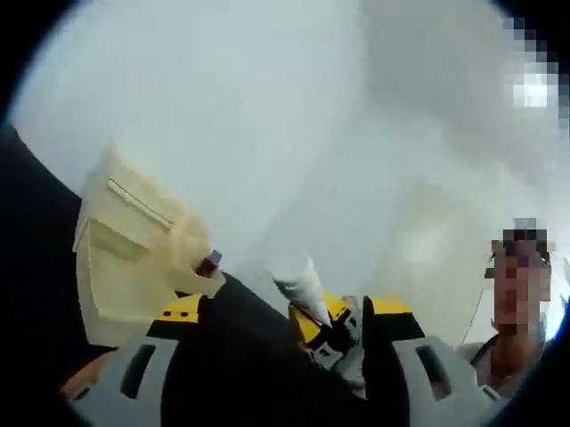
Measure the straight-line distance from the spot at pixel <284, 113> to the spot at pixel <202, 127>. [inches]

12.7 in

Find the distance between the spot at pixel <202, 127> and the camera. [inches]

16.1 in

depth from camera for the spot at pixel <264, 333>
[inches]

16.3 in

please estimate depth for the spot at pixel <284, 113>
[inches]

24.1 in

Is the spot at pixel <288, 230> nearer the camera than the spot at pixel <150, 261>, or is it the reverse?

The spot at pixel <150, 261>

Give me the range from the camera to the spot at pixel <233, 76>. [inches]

15.4 in

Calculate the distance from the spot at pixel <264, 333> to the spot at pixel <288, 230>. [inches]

19.6 in

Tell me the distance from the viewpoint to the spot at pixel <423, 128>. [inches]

34.2 in

